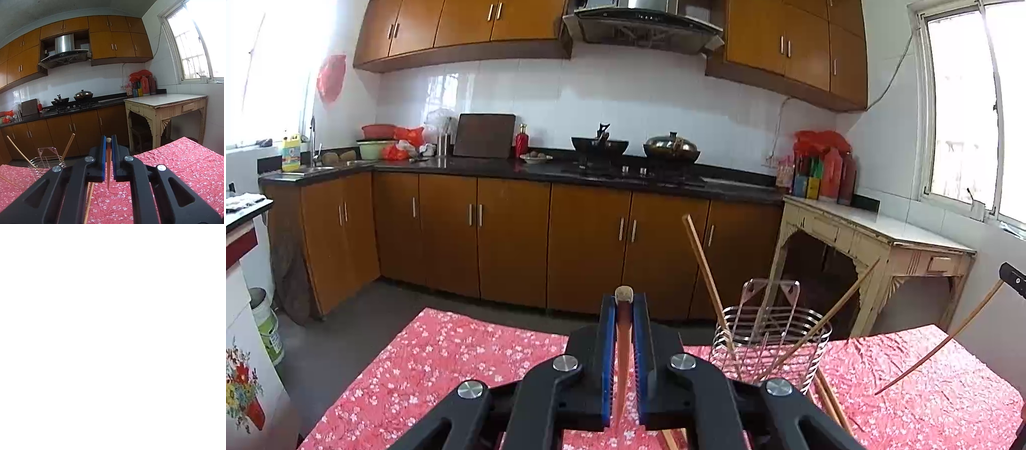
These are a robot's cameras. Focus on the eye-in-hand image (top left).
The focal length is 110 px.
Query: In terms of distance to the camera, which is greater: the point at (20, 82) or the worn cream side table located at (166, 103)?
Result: the point at (20, 82)
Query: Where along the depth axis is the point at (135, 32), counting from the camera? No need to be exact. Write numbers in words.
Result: one hundred forty-nine centimetres
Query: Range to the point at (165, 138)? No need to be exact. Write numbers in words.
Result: one hundred fifty-nine centimetres
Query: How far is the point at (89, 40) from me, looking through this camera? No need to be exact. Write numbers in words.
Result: one hundred forty-one centimetres
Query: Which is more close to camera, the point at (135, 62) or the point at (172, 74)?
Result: the point at (172, 74)
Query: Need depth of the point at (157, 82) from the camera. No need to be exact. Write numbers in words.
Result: one hundred seventy-four centimetres
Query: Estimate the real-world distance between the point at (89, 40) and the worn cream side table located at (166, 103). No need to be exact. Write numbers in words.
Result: one hundred fifty-one centimetres
